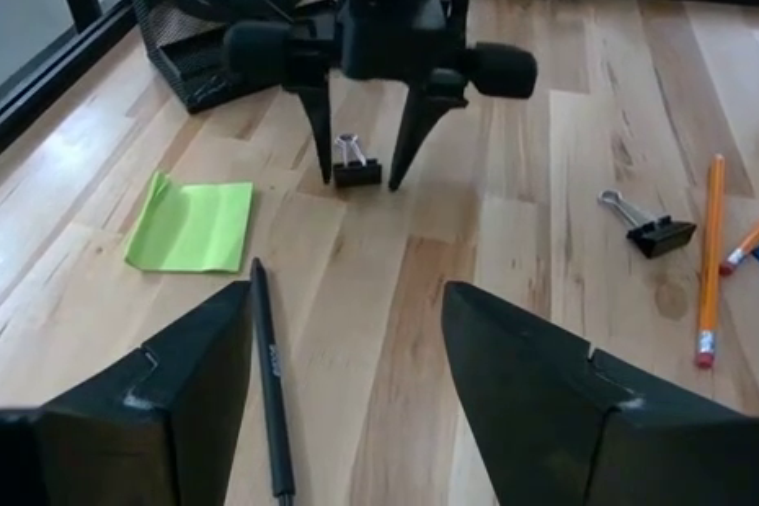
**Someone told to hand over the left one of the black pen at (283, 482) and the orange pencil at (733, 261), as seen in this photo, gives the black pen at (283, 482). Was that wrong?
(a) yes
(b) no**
b

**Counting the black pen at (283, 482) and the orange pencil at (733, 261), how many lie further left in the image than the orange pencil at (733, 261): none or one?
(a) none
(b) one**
b

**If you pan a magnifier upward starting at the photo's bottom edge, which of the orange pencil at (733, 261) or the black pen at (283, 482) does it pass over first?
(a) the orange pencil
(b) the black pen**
b

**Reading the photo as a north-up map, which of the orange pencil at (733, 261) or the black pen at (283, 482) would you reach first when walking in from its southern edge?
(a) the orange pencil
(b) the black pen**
b

